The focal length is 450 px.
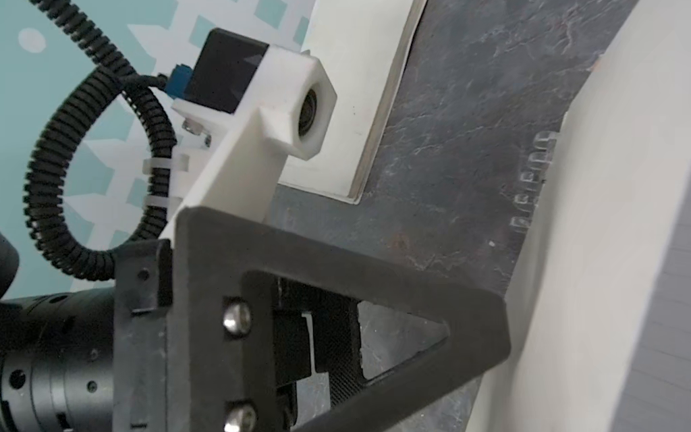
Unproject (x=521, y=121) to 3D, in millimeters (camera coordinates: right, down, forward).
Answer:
(91, -45, 225)

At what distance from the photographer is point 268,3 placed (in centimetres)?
56.0

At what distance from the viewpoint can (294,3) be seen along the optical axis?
571 mm

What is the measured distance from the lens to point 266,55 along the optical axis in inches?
7.08

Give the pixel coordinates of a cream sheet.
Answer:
[573, 312]

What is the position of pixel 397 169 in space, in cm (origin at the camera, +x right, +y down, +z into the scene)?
(3.7, -2.9, 30.9)

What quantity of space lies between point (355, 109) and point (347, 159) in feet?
0.13

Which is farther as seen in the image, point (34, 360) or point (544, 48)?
point (544, 48)

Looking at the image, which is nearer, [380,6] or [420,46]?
[420,46]

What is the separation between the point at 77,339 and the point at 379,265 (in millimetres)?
111

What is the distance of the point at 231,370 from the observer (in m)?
0.11

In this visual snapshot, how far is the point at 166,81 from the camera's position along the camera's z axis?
18.6 cm

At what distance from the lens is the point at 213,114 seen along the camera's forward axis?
6.95 inches

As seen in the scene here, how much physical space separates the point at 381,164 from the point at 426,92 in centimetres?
5.6

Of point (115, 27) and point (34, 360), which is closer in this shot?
point (34, 360)

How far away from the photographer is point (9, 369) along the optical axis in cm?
16.3

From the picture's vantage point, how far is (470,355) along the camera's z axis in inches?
4.27

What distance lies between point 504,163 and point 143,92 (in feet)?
0.53
